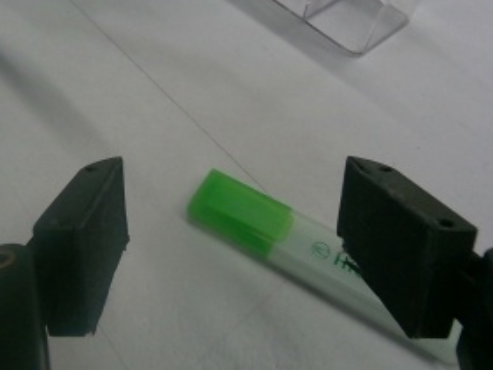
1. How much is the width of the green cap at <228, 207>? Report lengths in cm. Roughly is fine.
Something like 2 cm.
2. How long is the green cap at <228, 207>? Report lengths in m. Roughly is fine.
It comes to about 0.04 m.
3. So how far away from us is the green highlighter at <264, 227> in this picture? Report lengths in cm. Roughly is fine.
It's about 16 cm away.
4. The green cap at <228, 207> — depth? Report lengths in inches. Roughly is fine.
Looks like 6 in.
